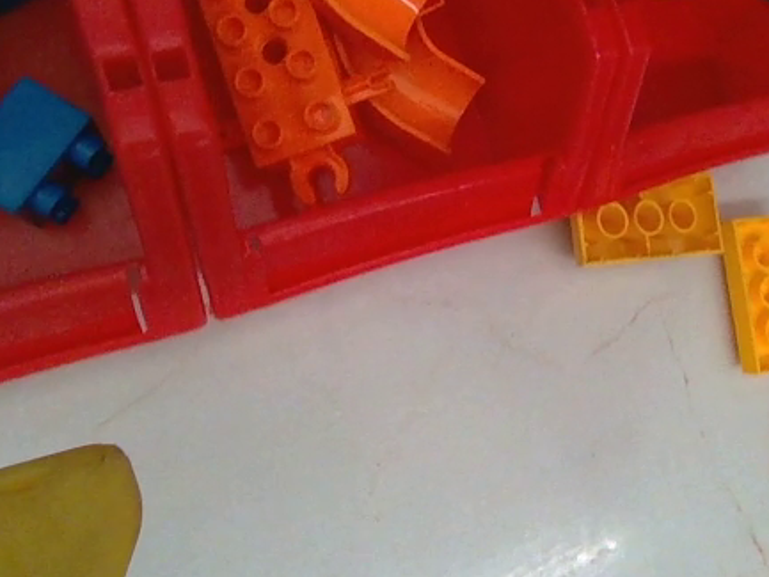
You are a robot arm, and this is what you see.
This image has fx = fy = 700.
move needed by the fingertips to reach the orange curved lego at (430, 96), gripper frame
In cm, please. For the tool tip to get to the orange curved lego at (430, 96), move it 1.7 cm to the left, 0.8 cm up and 16.1 cm forward.
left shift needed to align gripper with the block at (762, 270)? no
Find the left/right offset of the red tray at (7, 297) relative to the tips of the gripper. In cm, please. Laterally, the red tray at (7, 297) lies away from the gripper tips by 11.0 cm to the left.
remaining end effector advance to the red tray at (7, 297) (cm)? Counting only the direction the gripper points, the red tray at (7, 297) is ahead of the jaw tips by 6.7 cm.
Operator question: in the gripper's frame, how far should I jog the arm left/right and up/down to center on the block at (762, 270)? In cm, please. The alignment correction needed for the block at (762, 270) in the tool frame is 11.8 cm to the right and 7.3 cm down.
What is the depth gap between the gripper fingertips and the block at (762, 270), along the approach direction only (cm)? The fingertips would come level with the block at (762, 270) after a forward move of 18.5 cm.
